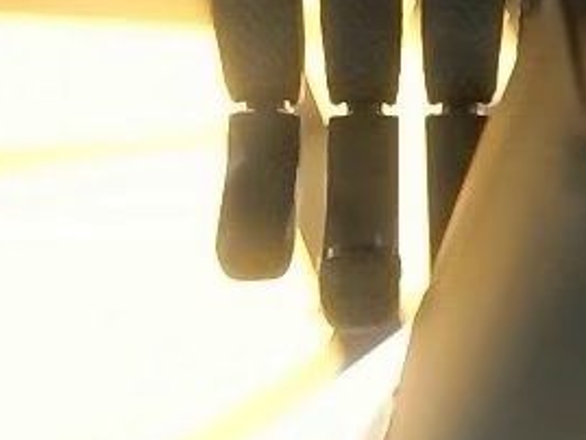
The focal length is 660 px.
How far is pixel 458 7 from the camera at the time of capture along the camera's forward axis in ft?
0.403

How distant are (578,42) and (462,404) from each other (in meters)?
0.041

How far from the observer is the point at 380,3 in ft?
0.409

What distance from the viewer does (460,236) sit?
7.1cm

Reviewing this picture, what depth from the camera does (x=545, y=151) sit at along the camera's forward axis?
58 millimetres

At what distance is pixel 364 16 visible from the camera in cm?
12.8

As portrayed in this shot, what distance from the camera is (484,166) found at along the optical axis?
66 mm

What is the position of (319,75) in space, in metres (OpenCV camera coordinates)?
(0.006, -0.032, 0.150)

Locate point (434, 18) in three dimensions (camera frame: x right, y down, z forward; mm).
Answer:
(27, -40, 127)

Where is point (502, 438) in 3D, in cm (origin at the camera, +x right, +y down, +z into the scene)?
(2.3, 2.4, 7.2)

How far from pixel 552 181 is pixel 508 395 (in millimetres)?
24

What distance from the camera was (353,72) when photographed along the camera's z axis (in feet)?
0.464

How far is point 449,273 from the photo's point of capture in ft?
0.238

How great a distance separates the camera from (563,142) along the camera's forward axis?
0.057 meters
